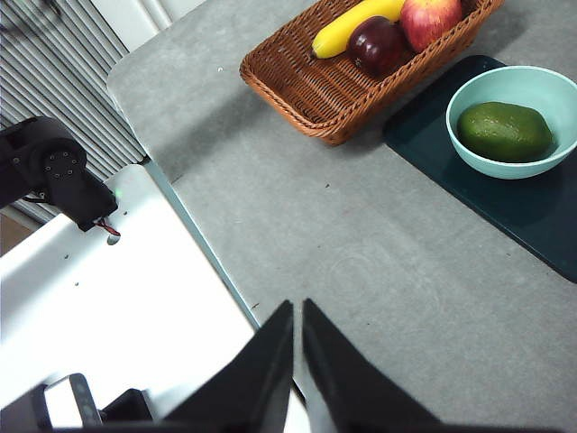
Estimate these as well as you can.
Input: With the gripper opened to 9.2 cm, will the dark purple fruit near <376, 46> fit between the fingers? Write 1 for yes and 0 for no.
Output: 1
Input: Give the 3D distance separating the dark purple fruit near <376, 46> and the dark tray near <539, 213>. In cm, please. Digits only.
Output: 25.4
